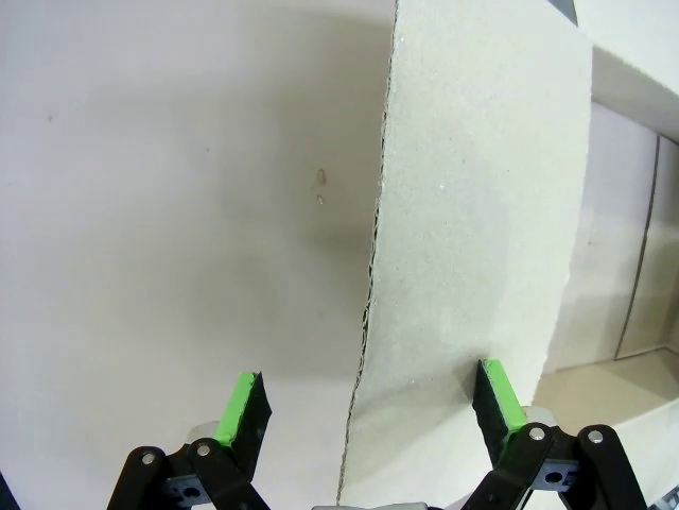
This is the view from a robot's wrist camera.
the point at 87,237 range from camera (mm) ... 212
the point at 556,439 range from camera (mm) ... 90
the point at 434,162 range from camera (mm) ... 115
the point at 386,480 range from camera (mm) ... 149
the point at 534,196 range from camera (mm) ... 132
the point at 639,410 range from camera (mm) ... 254
